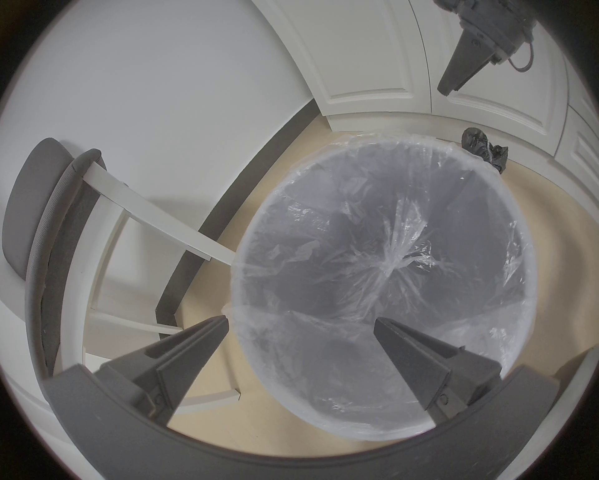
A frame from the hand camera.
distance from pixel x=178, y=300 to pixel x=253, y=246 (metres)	0.701
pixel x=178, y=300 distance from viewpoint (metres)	0.587
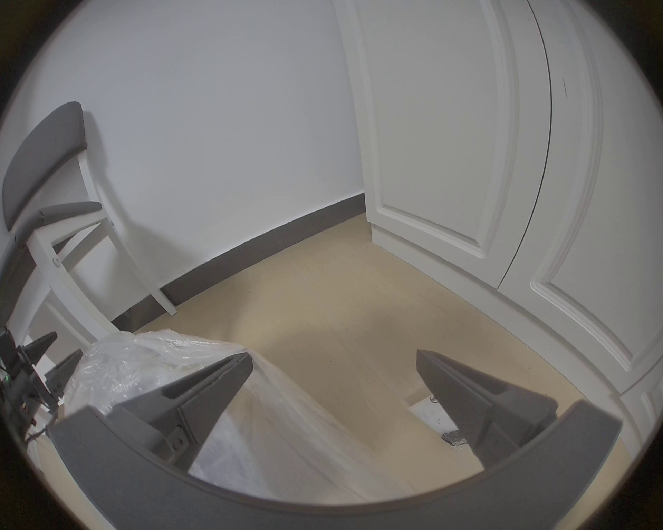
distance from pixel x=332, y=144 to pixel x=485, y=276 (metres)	0.620
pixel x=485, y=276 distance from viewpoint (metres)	0.281
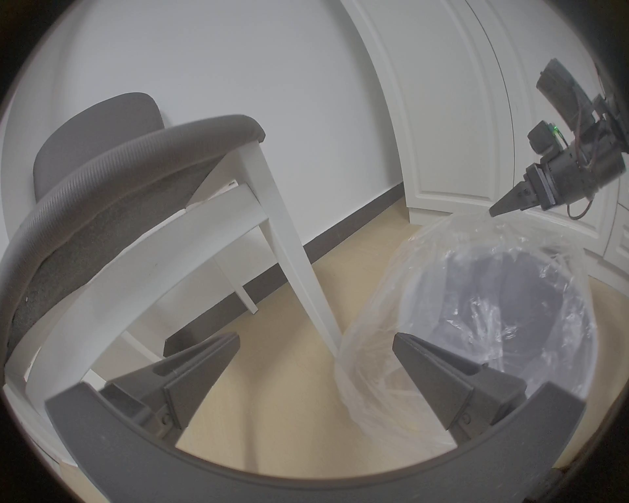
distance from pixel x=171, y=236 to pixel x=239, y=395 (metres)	0.435
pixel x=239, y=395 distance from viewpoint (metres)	0.318
